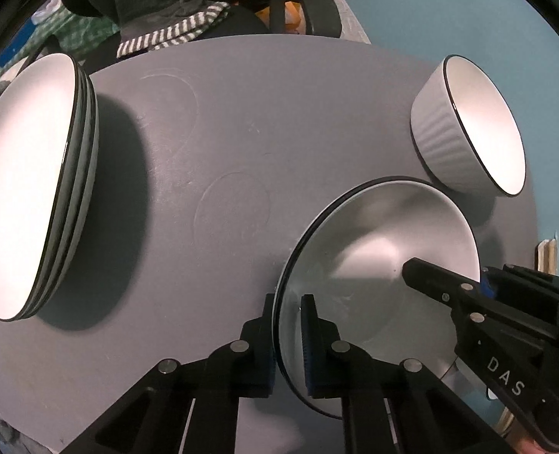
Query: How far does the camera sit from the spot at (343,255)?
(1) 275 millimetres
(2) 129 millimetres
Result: (2) 129 millimetres
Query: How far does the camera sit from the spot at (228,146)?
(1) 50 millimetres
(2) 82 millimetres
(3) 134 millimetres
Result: (3) 134 millimetres
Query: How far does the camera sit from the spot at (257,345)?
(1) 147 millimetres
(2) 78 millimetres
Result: (2) 78 millimetres
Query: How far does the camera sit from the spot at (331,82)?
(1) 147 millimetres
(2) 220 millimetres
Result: (1) 147 millimetres
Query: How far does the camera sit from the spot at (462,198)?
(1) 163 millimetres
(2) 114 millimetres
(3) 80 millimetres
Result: (1) 163 millimetres
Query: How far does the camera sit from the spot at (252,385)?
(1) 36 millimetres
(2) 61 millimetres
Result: (2) 61 millimetres
